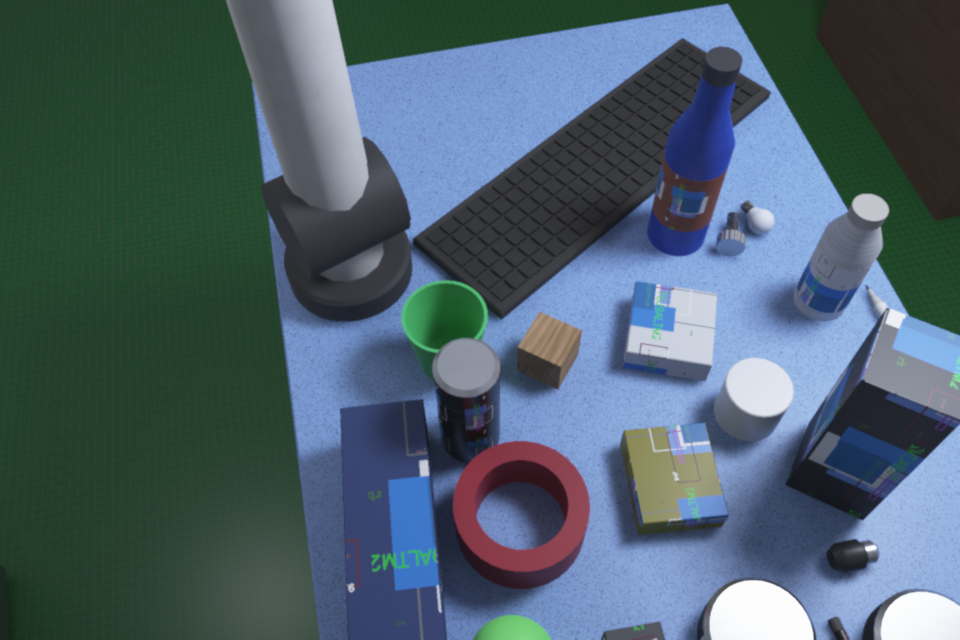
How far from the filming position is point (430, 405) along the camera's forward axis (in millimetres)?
818

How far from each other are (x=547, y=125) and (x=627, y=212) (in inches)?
6.14

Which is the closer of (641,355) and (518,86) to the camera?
(641,355)

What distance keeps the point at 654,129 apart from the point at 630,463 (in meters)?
0.407

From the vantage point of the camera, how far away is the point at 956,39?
1.732m

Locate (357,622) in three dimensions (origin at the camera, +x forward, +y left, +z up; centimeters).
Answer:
(64.9, 9.0, -22.2)

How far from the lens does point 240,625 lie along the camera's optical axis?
1475 millimetres

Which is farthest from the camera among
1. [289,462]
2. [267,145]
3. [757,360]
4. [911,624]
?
[289,462]

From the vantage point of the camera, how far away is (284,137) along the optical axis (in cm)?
70.4

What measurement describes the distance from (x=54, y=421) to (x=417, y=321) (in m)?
1.167

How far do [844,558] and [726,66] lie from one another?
409mm

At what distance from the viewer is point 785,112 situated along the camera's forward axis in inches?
39.87

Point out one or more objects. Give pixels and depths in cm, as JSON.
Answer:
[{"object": "plug", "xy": [852, 555], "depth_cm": 71.3}, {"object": "bottle", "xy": [842, 259], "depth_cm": 78.2}]

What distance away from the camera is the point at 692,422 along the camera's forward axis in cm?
80.5

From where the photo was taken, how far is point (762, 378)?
2.527ft

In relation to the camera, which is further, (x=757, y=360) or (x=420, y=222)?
(x=420, y=222)

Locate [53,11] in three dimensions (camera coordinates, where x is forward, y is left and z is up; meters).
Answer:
(2.331, 1.123, 0.813)

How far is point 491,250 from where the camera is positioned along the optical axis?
0.892 m
